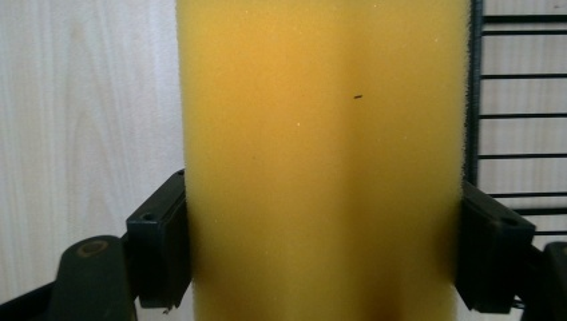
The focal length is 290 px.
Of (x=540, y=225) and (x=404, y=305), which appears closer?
(x=404, y=305)

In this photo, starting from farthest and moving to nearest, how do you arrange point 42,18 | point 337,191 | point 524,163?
point 524,163
point 42,18
point 337,191

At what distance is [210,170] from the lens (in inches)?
2.51

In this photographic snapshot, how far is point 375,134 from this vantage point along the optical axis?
2.31 inches

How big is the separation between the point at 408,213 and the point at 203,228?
0.046 meters

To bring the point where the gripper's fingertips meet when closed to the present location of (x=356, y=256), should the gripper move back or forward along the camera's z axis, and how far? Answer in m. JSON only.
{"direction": "back", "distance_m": 0.051}

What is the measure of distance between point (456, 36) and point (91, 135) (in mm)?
167

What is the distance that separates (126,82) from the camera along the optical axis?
15.1 centimetres

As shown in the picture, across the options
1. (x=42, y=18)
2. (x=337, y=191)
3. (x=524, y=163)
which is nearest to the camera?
(x=337, y=191)

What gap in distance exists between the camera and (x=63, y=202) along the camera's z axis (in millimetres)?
156

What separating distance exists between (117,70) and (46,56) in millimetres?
35

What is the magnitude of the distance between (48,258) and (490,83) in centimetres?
26.3

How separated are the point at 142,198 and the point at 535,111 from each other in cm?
22.6

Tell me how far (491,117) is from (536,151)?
0.035m

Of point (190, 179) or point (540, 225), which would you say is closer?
point (190, 179)

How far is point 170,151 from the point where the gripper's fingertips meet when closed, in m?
0.083

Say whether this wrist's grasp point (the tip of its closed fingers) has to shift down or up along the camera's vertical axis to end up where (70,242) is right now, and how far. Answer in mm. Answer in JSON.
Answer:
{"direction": "down", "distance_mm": 39}

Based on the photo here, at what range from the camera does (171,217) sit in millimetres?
66

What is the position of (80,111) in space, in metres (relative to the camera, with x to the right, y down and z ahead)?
(-0.106, -0.025, 0.152)

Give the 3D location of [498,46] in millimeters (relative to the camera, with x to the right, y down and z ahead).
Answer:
(119, -63, 159)

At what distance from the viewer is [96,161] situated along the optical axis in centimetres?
15.5

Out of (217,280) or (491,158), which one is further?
(491,158)

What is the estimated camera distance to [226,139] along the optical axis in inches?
2.37

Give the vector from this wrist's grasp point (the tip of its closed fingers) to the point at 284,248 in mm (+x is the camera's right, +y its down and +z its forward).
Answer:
(-9, 12, -51)

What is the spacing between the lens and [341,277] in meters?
0.062

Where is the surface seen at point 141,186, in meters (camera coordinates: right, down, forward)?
(-0.077, 0.014, 0.157)

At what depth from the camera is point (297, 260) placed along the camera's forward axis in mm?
62
